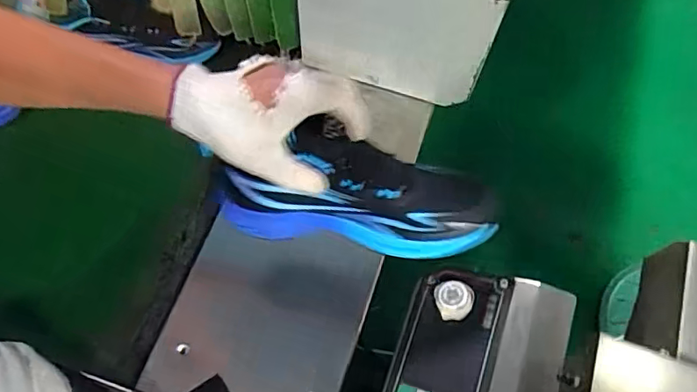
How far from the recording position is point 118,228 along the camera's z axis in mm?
766

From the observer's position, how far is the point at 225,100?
0.433 m

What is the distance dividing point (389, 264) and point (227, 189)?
2.014 ft

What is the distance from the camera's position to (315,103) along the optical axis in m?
0.437

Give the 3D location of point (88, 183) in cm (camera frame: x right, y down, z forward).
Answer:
(-38.2, -1.9, 77.7)

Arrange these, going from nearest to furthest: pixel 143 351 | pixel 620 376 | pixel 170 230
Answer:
pixel 620 376
pixel 143 351
pixel 170 230

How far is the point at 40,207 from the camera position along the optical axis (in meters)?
0.755

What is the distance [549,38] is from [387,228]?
1.306m

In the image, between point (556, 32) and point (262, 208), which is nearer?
point (262, 208)

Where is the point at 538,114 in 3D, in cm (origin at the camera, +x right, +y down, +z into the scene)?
(58.2, -24.9, 162.1)

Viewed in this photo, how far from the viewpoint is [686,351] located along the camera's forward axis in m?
0.437

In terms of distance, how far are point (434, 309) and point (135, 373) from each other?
1.309 ft

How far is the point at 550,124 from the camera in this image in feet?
5.287

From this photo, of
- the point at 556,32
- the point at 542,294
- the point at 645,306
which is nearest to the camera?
the point at 645,306

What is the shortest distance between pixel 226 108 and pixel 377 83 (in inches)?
16.67

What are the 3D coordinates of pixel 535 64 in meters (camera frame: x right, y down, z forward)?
(0.566, -0.398, 1.605)

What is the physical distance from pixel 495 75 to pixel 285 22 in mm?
1024

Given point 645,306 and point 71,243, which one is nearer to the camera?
point 645,306

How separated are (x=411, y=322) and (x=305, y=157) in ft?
0.755

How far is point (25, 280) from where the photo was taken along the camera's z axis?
0.718 m

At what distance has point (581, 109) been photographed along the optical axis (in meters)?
1.575

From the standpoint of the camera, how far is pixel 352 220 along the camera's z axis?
1.668ft

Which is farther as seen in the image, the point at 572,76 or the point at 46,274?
the point at 572,76
